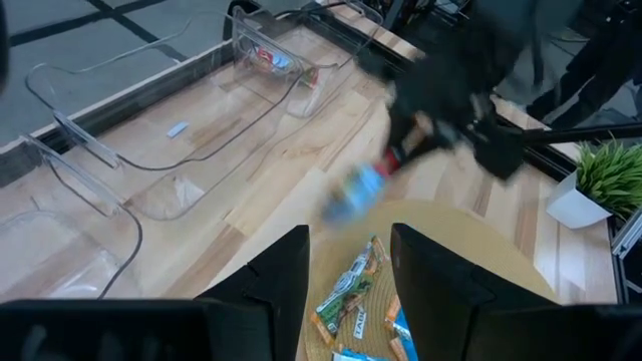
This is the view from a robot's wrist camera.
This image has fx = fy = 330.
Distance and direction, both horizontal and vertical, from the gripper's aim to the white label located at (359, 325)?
right by 0.029 m, then down by 0.209 m

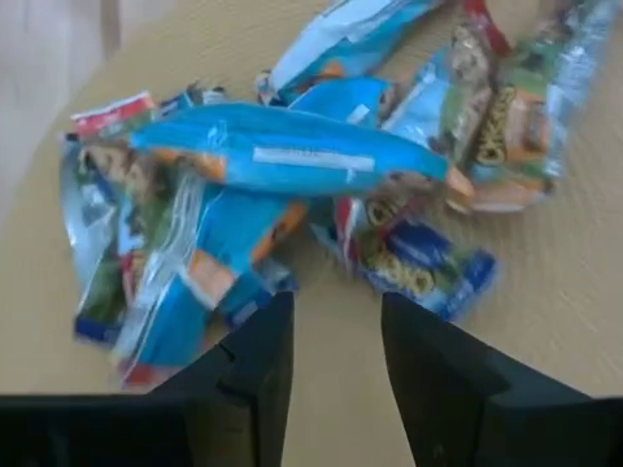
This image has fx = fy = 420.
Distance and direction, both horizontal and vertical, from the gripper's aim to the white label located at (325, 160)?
left by 0.002 m, then up by 0.028 m

